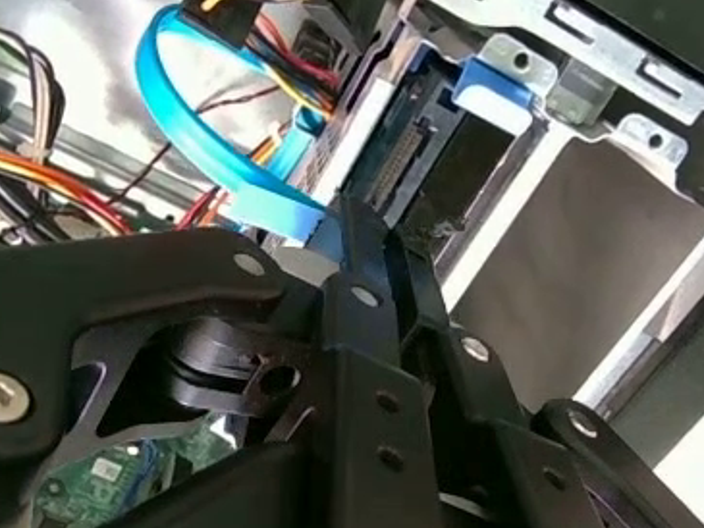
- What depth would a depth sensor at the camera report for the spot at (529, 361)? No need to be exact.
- Roughly 10in
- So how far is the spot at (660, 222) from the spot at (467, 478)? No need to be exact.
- Roughly 5in
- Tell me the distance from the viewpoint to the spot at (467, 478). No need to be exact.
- Roughly 4in
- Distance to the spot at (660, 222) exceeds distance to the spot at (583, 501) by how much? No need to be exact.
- Roughly 5in
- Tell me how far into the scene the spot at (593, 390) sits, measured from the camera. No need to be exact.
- Roughly 7in
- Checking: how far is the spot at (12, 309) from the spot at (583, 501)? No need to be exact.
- Roughly 3in
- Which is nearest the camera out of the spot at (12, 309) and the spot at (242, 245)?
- The spot at (12, 309)
